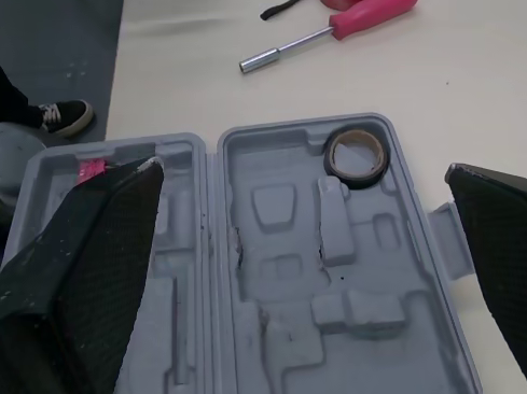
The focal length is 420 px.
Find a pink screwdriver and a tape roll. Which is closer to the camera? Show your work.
Pink screwdriver: pixel (394, 1), depth ≈ 35.5 cm
Tape roll: pixel (342, 145), depth ≈ 28.9 cm
Comparison: 28.9 < 35.5
Closer to the camera: tape roll
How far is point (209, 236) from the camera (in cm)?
24.7
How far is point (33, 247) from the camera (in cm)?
6.2
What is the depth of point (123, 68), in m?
0.35
